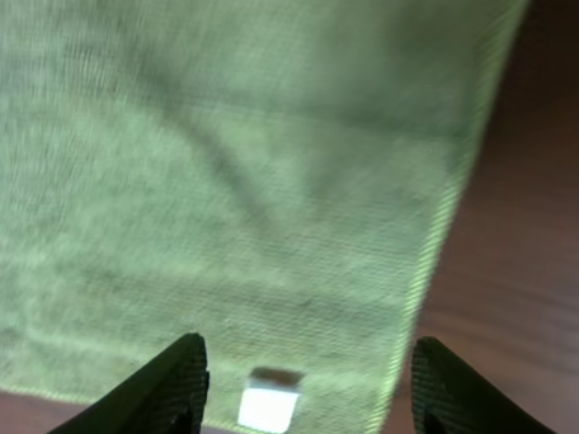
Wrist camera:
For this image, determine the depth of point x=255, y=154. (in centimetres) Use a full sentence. Relative to the camera, point x=255, y=154 sits at a depth of 13.1 centimetres.
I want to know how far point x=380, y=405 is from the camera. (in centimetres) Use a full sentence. Point x=380, y=405 appears at a camera distance of 17.4 centimetres.
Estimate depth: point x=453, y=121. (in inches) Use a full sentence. Measured from the camera, point x=453, y=121 is 4.8 inches away.
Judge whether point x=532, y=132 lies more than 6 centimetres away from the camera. Yes
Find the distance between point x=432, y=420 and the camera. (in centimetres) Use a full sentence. Seen from the camera, point x=432, y=420 lies at a depth of 8.2 centimetres.
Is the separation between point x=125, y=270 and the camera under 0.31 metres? Yes
